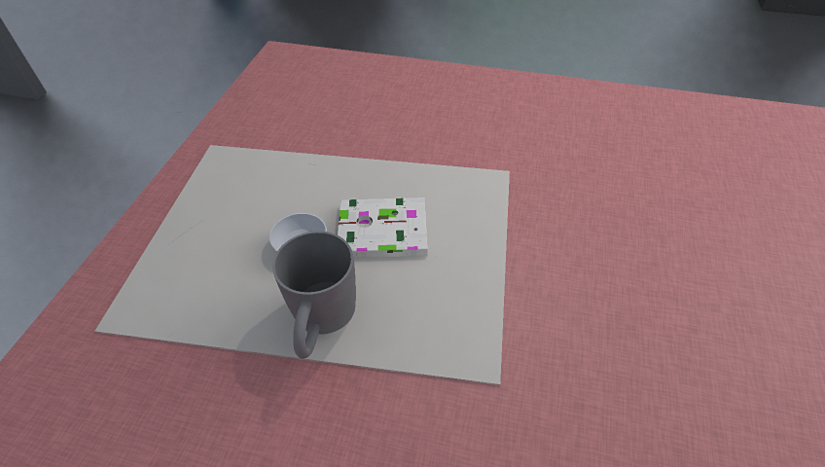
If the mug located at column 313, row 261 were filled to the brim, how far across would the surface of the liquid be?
0.066 m.
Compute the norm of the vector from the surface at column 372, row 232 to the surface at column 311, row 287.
0.087 m.
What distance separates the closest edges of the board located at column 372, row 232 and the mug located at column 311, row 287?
0.030 m.
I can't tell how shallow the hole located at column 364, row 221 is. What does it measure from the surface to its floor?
0.007 m.
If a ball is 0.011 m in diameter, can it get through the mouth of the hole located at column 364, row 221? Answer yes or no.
Yes.
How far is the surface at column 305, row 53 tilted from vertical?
90°.
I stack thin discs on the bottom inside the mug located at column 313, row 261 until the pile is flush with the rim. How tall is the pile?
0.069 m.
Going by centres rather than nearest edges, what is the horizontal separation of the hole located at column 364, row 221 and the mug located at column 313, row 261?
0.107 m.
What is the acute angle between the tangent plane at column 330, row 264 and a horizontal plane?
85°.
